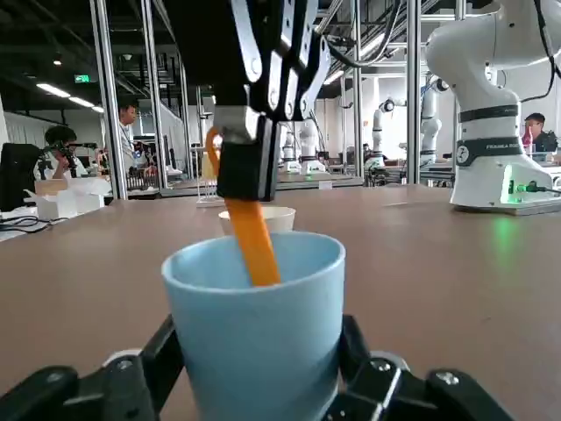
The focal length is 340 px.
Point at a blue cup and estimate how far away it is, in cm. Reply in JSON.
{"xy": [259, 330], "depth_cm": 10.0}
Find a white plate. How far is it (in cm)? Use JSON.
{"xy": [275, 218], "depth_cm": 48.6}
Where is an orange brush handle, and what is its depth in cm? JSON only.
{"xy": [252, 238], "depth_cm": 14.6}
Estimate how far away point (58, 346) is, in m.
0.245
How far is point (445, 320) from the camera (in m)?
0.256
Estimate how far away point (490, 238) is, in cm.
48.9
